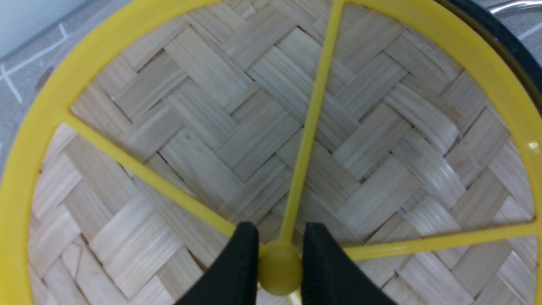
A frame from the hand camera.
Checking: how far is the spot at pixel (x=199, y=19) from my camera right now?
0.146 m.
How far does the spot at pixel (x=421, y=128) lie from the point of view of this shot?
0.137 m.
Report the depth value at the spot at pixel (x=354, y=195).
0.132 m.
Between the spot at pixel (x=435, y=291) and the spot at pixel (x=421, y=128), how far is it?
0.057 m.
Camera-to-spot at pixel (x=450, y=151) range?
0.138 m.
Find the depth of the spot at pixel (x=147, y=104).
0.140 m.
